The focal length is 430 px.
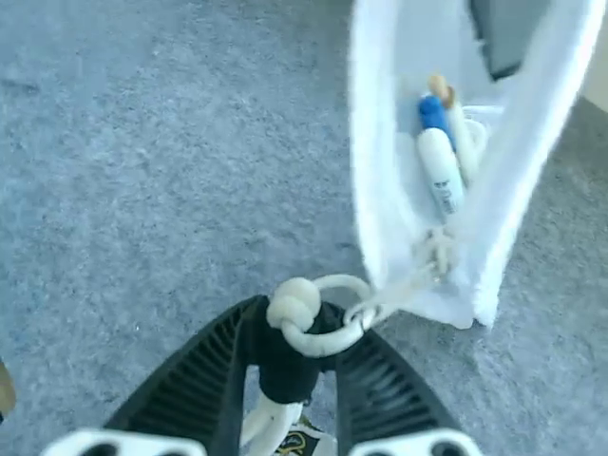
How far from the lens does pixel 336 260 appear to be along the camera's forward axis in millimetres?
263

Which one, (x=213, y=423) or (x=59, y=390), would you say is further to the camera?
(x=59, y=390)

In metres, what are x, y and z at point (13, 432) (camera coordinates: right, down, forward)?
(-0.132, 0.090, 0.186)

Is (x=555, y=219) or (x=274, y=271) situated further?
(x=555, y=219)

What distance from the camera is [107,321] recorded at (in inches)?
8.69

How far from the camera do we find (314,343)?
10.6cm

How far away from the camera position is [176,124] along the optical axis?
12.14 inches

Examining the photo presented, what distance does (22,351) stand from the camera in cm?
20.6

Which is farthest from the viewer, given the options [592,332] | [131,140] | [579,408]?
[131,140]

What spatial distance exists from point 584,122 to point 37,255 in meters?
0.438

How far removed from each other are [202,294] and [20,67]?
23.6 cm

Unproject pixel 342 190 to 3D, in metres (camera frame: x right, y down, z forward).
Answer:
(0.019, -0.027, 0.297)

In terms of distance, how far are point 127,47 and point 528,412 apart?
1.248 feet

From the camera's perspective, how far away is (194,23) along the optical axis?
0.382 m

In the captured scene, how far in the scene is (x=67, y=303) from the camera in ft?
0.732

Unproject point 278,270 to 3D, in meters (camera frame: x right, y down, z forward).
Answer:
(-0.021, 0.025, 0.253)

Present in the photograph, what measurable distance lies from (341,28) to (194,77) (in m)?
0.159

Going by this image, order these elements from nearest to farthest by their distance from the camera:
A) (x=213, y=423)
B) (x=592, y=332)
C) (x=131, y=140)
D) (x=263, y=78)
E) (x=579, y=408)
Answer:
(x=213, y=423) → (x=579, y=408) → (x=592, y=332) → (x=131, y=140) → (x=263, y=78)

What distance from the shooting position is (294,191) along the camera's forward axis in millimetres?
290

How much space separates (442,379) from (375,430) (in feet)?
0.552

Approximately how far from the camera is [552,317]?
0.265 m

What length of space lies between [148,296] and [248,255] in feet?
0.194

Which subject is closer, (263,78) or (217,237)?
(217,237)
